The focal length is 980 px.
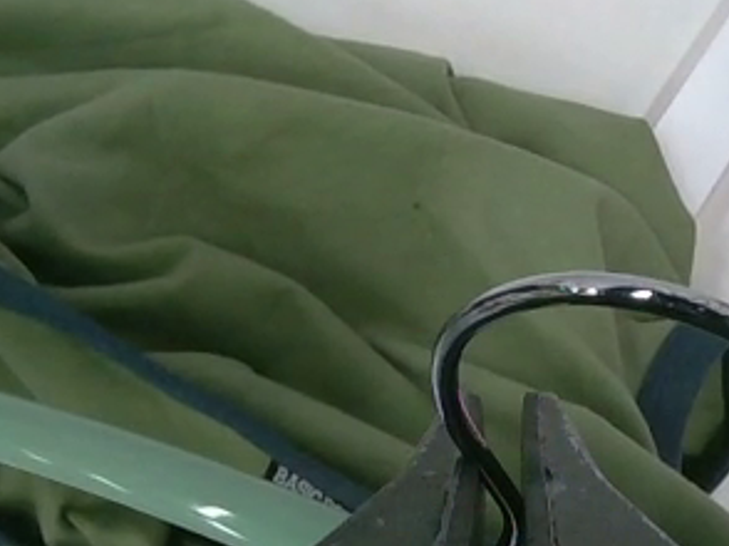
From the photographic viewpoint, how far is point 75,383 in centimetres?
25.6

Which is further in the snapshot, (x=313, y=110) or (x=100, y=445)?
(x=313, y=110)

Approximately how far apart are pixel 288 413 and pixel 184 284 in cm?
5.4

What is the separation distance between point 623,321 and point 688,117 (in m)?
0.085

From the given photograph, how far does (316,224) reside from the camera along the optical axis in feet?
1.005

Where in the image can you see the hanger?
(35, 440)

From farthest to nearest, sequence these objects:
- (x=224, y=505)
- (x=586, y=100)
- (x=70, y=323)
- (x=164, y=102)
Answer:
(x=586, y=100) → (x=164, y=102) → (x=70, y=323) → (x=224, y=505)

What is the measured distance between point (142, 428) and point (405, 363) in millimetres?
83

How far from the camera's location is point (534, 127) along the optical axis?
0.319 m

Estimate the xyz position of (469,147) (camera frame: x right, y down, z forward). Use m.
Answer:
(0.032, -0.038, 0.293)

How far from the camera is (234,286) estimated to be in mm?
294

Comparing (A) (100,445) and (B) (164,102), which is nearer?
(A) (100,445)

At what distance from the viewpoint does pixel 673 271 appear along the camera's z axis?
30.6cm

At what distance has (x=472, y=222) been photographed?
0.288 metres

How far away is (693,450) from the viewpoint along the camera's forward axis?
0.309m

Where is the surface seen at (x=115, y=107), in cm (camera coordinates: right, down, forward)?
(-7.4, -5.0, 31.3)

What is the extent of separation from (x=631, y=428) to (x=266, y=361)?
0.108 metres

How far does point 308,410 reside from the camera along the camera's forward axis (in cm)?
26.2
